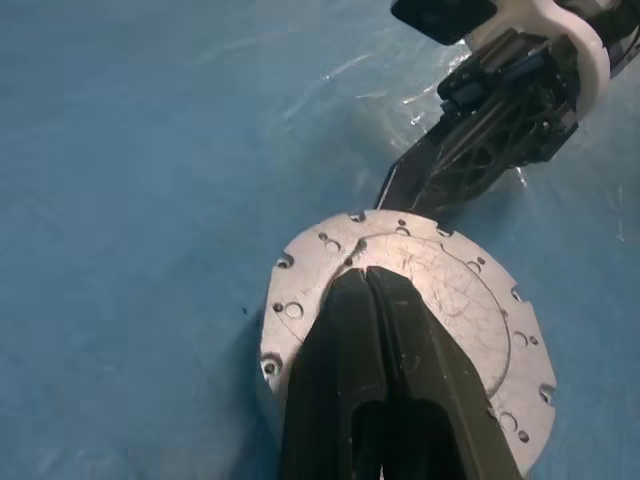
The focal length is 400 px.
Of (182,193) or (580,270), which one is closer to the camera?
(182,193)

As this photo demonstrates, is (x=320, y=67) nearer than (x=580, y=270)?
No

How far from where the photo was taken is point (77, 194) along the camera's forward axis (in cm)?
16.4

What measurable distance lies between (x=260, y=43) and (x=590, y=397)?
0.951ft

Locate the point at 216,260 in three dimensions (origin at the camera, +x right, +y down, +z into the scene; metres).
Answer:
(-0.043, 0.007, 0.161)

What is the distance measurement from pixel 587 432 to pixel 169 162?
0.22m

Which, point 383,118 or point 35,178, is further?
point 383,118

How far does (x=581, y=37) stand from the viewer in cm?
16.4

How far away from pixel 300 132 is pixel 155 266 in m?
0.12

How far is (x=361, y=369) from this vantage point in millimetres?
63

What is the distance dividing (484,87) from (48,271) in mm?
197

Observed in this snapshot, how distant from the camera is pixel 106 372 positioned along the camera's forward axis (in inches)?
4.94

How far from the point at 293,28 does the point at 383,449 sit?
32.4 centimetres

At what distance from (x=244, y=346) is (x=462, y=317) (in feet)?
0.25

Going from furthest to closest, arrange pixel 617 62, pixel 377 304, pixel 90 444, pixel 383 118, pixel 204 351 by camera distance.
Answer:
pixel 383 118 > pixel 617 62 > pixel 204 351 > pixel 90 444 > pixel 377 304

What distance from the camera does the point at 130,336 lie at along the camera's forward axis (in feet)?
0.44

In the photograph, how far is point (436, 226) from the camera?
0.14m

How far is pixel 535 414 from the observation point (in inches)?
4.06

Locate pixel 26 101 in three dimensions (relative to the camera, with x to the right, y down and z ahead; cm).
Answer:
(-14.6, -7.0, 19.1)

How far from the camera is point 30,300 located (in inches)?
5.26

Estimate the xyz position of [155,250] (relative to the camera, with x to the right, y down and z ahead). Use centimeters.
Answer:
(-6.6, 0.3, 15.6)

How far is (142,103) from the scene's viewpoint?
210mm

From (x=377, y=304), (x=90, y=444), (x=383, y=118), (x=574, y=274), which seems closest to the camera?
(x=377, y=304)
